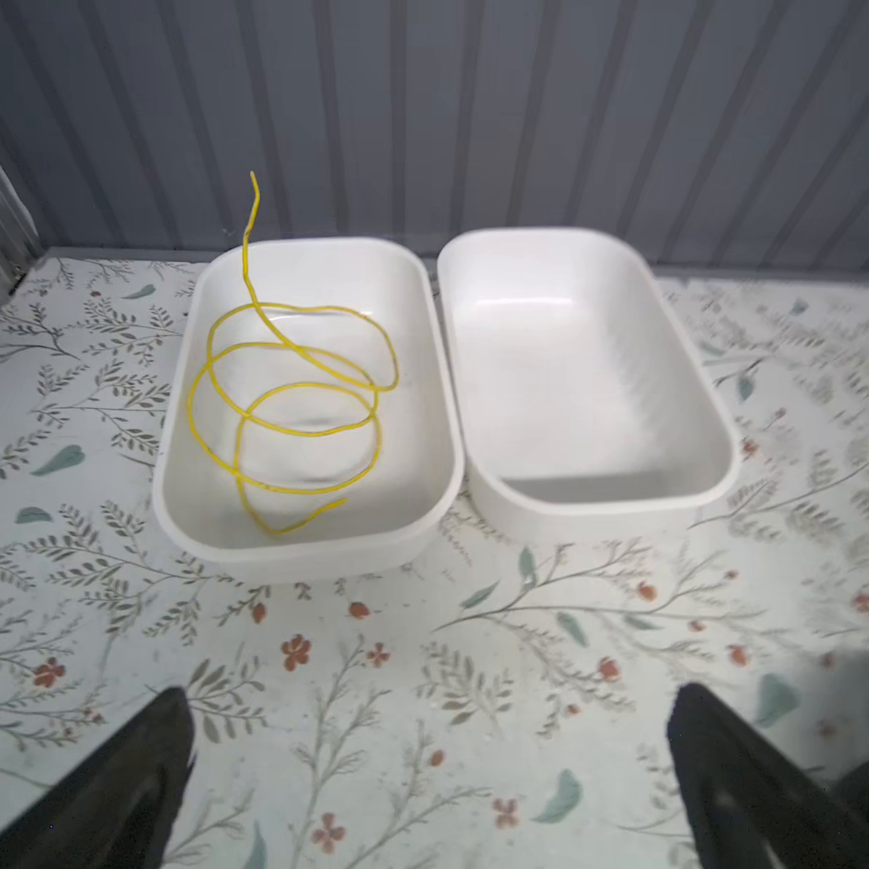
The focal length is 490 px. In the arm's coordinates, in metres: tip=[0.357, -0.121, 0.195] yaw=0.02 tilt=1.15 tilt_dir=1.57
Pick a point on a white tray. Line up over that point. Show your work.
White tray: at (602, 445)
Spot straight below the gripper: (410, 805)
Error right in the picture ≈ 0.136 m
Error up in the picture ≈ 0.200 m
Picture right, in the arm's axes = (cos(yaw), sin(yaw)) = (cos(0.02), sin(0.02)) = (1.000, 0.020)
Picture up, in the arm's axes = (-sin(yaw), cos(yaw)) = (-0.020, 1.000)
Move = error right × picture right + error up × picture up = 0.136 × (1.000, 0.020) + 0.200 × (-0.020, 1.000) = (0.132, 0.203) m
Goal = tip + move = (0.357, -0.121) + (0.132, 0.203) = (0.489, 0.082) m
Distance to move = √(0.132² + 0.203²) = 0.242 m
Lined up to begin with (within 0.02 m)? 0.242 ≥ 0.02, so no
